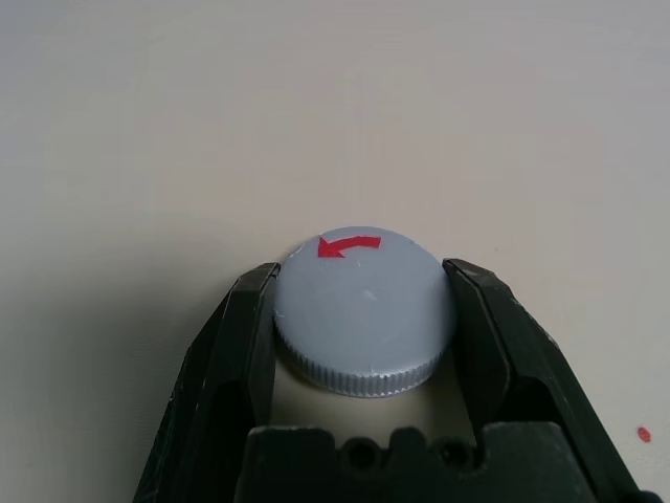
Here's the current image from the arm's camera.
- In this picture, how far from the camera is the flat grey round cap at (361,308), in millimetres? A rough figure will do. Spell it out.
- One hundred eleven millimetres
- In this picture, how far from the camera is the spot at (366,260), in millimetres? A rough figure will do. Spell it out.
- One hundred twenty millimetres
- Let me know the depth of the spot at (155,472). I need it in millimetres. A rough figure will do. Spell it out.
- Sixty-four millimetres
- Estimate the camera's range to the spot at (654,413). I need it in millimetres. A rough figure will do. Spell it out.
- One hundred twenty-one millimetres
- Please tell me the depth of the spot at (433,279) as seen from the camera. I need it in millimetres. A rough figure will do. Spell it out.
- One hundred sixteen millimetres
